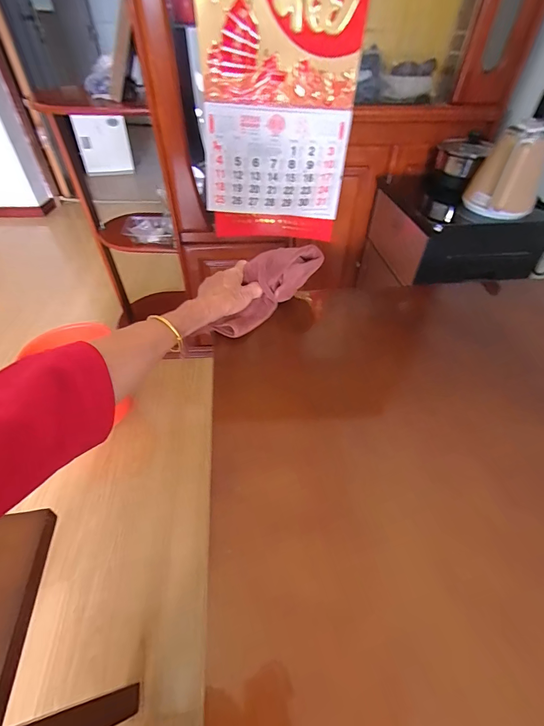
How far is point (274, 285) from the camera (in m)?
0.485
